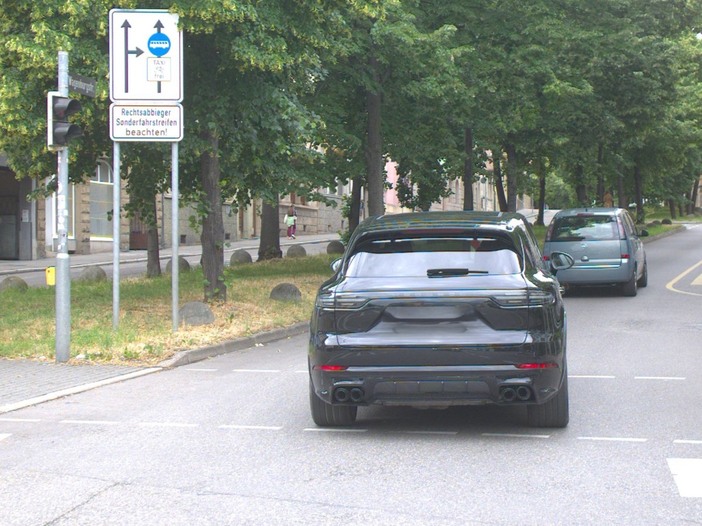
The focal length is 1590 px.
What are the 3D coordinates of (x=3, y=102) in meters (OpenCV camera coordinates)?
(-4.53, -2.09, 20.66)

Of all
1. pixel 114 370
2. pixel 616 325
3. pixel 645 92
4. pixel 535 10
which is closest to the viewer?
pixel 114 370

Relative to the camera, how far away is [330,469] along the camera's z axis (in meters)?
10.5

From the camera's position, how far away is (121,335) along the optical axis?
18661mm

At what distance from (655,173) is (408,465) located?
211ft

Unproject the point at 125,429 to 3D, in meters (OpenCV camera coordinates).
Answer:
(-1.80, 1.32, 12.65)

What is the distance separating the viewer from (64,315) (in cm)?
2109

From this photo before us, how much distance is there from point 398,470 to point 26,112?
10.7m

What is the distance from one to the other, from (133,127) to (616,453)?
981 centimetres

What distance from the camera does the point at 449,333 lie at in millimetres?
11149

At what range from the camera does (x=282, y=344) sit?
20.0 meters

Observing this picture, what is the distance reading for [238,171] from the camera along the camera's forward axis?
23312mm

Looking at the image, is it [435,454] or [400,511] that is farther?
[435,454]

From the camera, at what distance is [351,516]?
8.85 metres

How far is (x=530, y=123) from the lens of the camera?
1432 inches

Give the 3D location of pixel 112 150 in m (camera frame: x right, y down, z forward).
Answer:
(-3.14, -1.47, 20.84)

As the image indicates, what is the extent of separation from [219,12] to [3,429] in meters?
7.84

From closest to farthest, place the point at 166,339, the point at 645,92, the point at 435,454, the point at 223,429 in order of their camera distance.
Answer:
the point at 435,454
the point at 223,429
the point at 166,339
the point at 645,92

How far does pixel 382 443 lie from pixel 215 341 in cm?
733

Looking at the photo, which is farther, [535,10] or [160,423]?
[535,10]

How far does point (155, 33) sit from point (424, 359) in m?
9.30

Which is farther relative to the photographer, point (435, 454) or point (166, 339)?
point (166, 339)

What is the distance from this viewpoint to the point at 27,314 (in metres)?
21.1
